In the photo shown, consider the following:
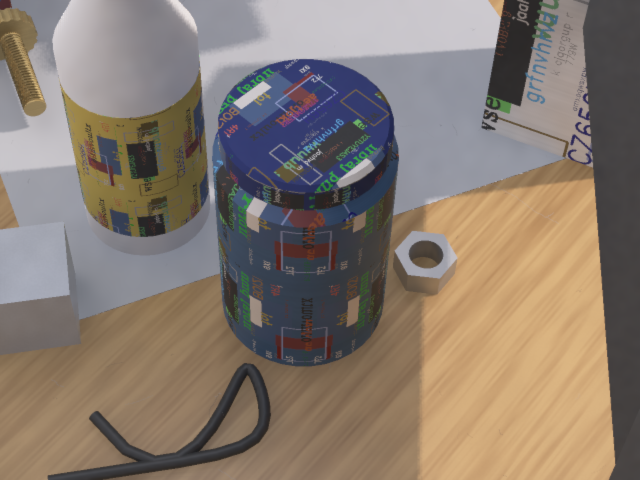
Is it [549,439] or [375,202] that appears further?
[549,439]

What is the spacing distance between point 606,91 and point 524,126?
0.14m

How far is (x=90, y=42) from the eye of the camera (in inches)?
21.08

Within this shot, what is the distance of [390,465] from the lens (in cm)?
57.3

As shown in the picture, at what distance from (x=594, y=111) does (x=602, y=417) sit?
136 mm

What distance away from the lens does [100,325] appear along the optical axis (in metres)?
0.61

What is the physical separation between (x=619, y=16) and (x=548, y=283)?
15.7 cm

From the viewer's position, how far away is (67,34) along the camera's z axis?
1.783 ft

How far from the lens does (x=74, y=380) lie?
0.59 m

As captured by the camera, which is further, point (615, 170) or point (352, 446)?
point (352, 446)

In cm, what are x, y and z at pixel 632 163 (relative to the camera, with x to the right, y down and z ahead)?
(11.1, -2.7, 47.4)

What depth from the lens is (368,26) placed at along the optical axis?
729mm

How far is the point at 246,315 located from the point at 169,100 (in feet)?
0.32

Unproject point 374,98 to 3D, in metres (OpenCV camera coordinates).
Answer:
(0.021, -0.056, 0.523)

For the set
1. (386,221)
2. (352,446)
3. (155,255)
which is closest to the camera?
(386,221)

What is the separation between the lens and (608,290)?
503mm

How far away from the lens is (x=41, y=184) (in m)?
0.66
